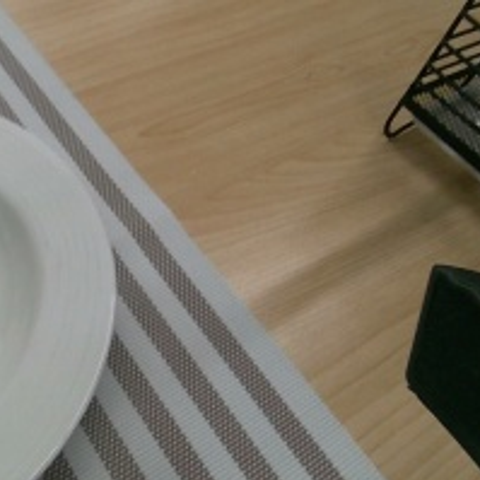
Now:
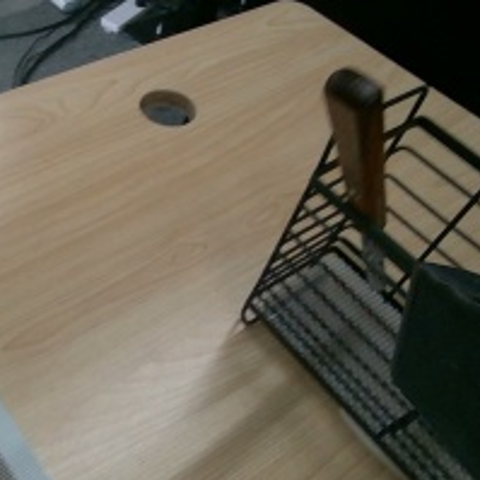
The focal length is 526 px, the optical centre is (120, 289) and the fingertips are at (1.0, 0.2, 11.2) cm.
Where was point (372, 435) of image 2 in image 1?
out of view
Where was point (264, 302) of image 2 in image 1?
[413, 111]
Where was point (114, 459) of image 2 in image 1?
[261, 236]
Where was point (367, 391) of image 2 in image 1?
out of view
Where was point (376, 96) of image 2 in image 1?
out of view
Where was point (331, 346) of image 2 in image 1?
out of view
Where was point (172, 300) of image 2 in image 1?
[311, 110]
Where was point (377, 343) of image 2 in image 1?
out of view
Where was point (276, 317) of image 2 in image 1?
[428, 124]
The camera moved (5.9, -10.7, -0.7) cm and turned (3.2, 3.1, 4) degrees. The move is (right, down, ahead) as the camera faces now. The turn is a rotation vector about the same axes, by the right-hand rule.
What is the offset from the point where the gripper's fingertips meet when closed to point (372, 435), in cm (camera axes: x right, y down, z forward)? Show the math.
In image 1: out of view, so can't triangulate
Depth by eye ≈ 27.1 cm
Right of the camera = (x − centre x) × depth ÷ focal length = (372 − 120) × 27.1 ÷ 526 = 13.0 cm
Down from the camera = (y − centre y) × depth ÷ focal length = (435 − 289) × 27.1 ÷ 526 = 7.5 cm
From the fingertips = (right, down, depth) − fingertips = (13.0, 7.5, 27.1) − (1.0, 0.2, 11.2) = (12.0, 7.3, 15.9) cm
Between the fingers? no
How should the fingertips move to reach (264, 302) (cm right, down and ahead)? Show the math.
In image 1: (413, 111)
Lens distortion: small
Corrected for the turn = (413, 111) rotated by (-3.2, -3.1, -4) degrees = (361, 129)
Disparity in y = 129 − 302 = -173 px
Pixels from centre = 129 − 289 = -160 px
Depth = (focal length × move down − pixels from centre × move ahead) ÷ disparity = (526 × (-10.7) − (-160) × (-0.7)) ÷ (-173) = (-5628.2 − 112) ÷ (-173) = -5740.2 ÷ (-173) = 33.2 cm
Right of the camera = (x − centre x) × depth ÷ focal length = (264 − 120) × 33.2 ÷ 526 = 9.1 cm
Down from the camera = (y − centre y) × depth ÷ focal length = (302 − 289) × 33.2 ÷ 526 = 0.8 cm
From the fingertips = (right, down, depth) − fingertips = (9.1, 0.8, 33.2) − (1.0, 0.2, 11.2) = (8.1, 0.6, 22.0) cm
Between the fingers? no
